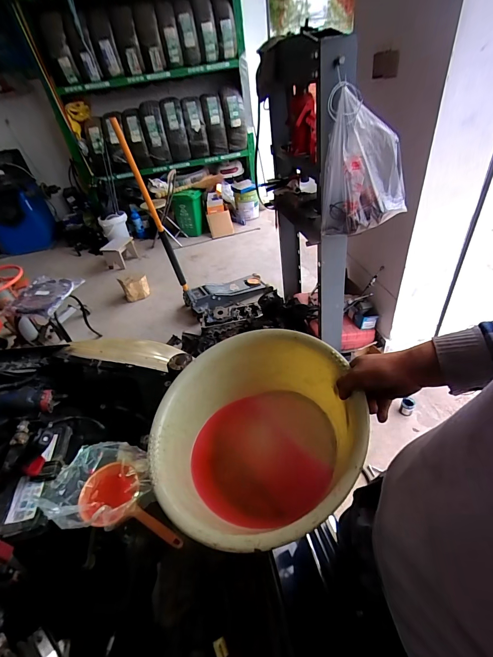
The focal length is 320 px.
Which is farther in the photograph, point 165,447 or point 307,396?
point 307,396

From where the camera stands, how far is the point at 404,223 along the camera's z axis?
4.956 ft

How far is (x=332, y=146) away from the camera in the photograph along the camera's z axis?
1125mm

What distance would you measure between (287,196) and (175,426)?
1.314 m

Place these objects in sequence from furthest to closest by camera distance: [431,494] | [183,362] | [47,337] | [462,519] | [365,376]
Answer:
[47,337] > [183,362] > [365,376] > [431,494] > [462,519]

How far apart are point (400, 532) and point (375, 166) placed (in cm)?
117.4

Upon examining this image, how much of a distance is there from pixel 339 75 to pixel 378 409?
1110 millimetres

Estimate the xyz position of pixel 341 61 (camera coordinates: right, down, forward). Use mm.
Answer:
(310, -869, 1042)

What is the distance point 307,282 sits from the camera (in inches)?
98.04

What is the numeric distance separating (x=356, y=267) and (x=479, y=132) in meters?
0.808

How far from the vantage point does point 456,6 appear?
1.460 meters

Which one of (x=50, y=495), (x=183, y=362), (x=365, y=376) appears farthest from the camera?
(x=183, y=362)

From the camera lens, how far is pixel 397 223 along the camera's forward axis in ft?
5.008

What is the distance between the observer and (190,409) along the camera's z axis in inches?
25.17

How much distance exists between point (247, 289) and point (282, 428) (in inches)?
71.98

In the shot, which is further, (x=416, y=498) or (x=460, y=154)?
(x=460, y=154)

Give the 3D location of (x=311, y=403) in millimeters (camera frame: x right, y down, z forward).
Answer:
(133, 153, 656)

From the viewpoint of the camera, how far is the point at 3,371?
837mm

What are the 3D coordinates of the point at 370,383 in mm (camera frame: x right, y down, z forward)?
(183, 80, 472)

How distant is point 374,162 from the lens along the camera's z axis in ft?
3.776

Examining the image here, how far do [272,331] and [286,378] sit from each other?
118 mm

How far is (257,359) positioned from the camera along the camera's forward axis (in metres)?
0.656
